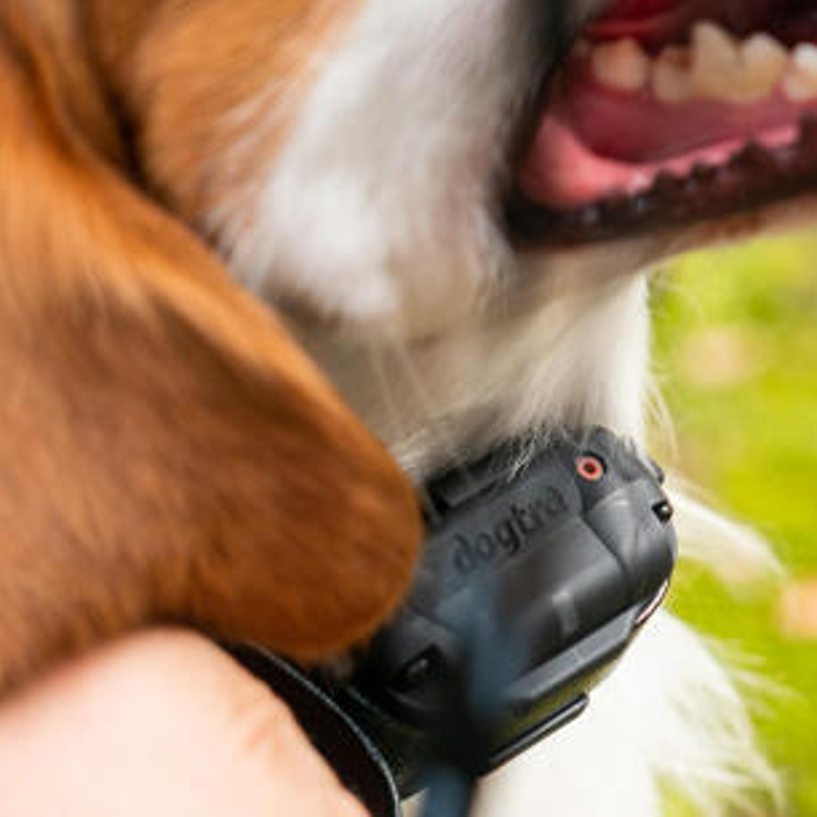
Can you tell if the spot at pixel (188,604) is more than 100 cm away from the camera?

no

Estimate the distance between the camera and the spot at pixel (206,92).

53.7 cm

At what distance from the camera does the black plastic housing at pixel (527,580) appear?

57.4 cm

